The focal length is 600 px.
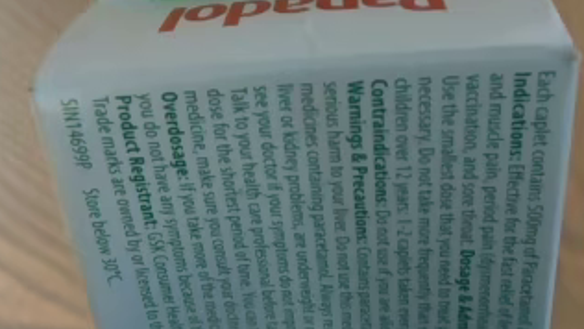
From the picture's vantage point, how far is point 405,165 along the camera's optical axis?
2.49 inches

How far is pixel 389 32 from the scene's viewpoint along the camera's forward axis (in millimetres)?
62

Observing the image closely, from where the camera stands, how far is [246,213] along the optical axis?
0.067 metres

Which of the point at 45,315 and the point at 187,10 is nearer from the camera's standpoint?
the point at 187,10

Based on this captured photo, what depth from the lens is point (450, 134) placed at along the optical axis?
0.061 metres

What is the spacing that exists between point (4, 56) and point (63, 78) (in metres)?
0.169

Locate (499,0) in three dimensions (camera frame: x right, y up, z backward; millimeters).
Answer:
(23, 18, -65)

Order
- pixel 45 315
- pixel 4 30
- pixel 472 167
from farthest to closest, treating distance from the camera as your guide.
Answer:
pixel 45 315 > pixel 4 30 > pixel 472 167

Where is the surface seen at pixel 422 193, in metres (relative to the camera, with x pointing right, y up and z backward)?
(0.014, -0.003, -0.065)

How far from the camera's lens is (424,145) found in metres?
0.062

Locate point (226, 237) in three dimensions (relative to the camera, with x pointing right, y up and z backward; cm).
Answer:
(-0.7, -0.8, -6.9)

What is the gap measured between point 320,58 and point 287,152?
0.011m

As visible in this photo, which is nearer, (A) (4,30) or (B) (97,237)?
(B) (97,237)

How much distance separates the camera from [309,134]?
6.3 centimetres

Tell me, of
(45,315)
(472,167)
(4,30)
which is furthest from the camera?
(45,315)

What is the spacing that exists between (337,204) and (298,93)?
0.044 ft

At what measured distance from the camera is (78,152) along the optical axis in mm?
65

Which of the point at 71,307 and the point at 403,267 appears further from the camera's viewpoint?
the point at 71,307

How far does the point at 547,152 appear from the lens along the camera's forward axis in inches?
2.41

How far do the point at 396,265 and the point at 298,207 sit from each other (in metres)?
0.013

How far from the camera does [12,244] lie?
0.245 m
